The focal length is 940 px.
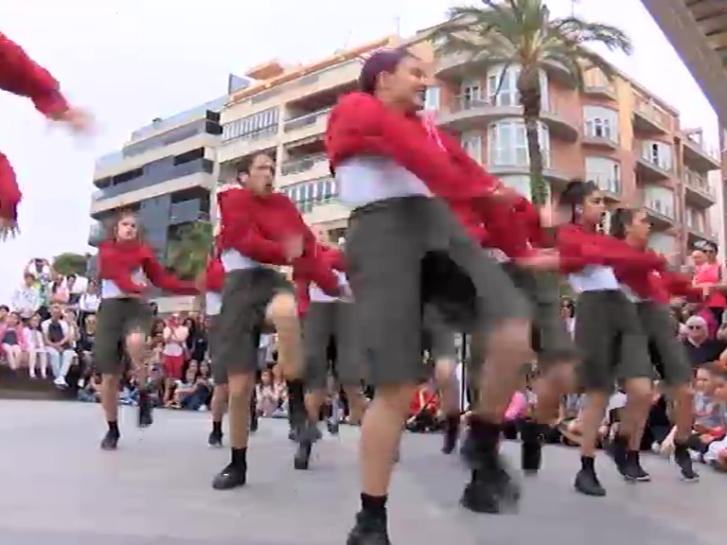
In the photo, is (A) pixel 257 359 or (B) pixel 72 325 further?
(B) pixel 72 325

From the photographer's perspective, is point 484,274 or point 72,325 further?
point 72,325

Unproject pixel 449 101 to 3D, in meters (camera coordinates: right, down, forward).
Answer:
(1.36, -2.71, 14.91)

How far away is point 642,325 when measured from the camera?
191 inches

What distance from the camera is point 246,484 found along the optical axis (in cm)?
401

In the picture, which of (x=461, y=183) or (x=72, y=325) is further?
(x=72, y=325)

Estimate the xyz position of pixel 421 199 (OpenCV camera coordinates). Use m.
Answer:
(0.17, -0.22, 2.78)

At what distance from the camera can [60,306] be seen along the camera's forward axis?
445 inches

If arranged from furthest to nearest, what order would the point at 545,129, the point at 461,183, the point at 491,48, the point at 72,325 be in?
the point at 545,129
the point at 491,48
the point at 72,325
the point at 461,183

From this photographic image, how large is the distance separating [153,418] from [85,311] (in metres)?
2.73

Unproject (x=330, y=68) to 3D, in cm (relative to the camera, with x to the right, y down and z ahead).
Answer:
(-44, -275, 1258)

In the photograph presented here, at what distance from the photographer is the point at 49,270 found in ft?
36.3

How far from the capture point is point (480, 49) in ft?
61.1

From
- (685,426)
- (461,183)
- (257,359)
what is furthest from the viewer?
(685,426)

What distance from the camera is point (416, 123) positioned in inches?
114

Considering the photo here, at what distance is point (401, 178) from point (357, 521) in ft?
3.26

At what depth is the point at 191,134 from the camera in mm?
19314

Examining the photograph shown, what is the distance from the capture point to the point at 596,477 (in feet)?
15.0

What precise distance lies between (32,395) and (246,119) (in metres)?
5.34

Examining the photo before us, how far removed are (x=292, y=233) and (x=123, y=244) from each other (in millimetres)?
1752

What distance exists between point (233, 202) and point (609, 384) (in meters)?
2.10

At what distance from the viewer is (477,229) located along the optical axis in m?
3.76

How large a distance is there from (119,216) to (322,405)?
77.5 inches
